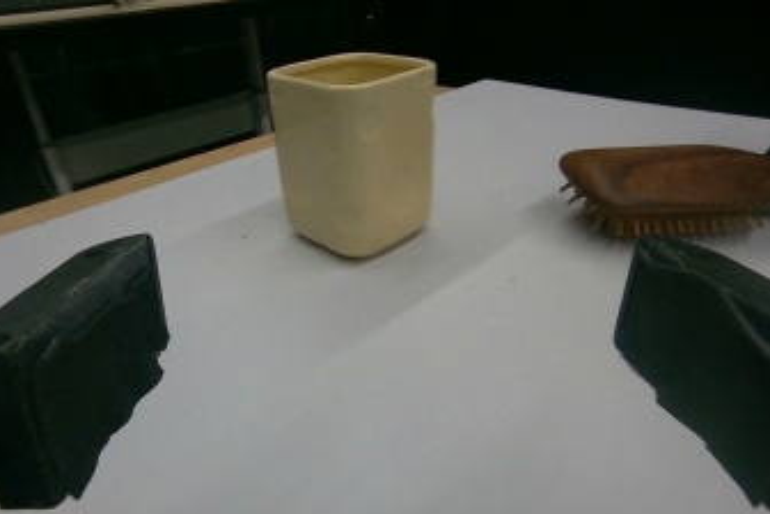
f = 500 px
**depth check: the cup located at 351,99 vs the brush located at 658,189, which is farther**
the brush

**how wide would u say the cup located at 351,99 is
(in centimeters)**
roughly 9.6 cm

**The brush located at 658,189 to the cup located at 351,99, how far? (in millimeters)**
roughly 204 mm

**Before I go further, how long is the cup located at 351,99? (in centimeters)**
roughly 13.7 cm

